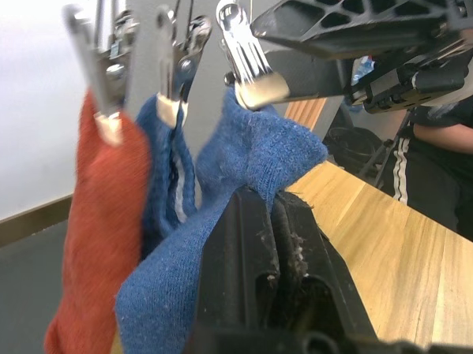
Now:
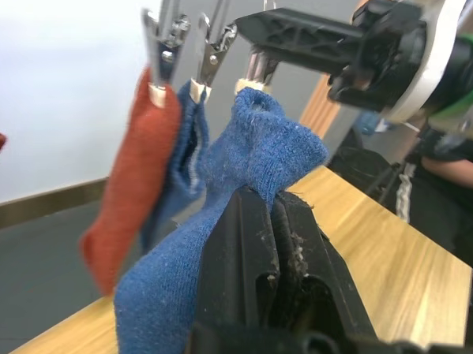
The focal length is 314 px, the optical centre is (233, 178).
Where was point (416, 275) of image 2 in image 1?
[428, 266]
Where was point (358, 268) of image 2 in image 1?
[367, 266]
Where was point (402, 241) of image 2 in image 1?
[408, 229]
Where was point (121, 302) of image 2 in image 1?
on the gripper
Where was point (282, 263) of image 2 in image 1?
on the gripper
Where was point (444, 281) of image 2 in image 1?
[458, 268]
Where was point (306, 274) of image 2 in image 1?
on the gripper
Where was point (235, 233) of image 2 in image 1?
on the gripper
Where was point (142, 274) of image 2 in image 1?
on the gripper
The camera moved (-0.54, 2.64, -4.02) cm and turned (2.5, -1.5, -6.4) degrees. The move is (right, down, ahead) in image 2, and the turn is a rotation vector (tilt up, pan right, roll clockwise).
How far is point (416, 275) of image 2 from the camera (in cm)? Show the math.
Same point in image 1: (428, 266)
Lens distortion: small
Without the rotation = (428, 266) rotated by (-2.5, 1.5, 6.4) degrees = (430, 305)
Shift in y = 305 - 275 = 30 px
Pixels from centre = 305 - 178 = 127 px
Depth = (focal length * move down - pixels from centre * move ahead) / shift = (314 * 2.64 - 127 * (-4.02)) / 30 = (828.96 - (-510.54)) / 30 = 1339.5 / 30 = 44.6 cm
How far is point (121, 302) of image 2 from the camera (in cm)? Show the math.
Same point in image 1: it moves with the camera, so can't triangulate
Estimated depth ≈ 9.4 cm
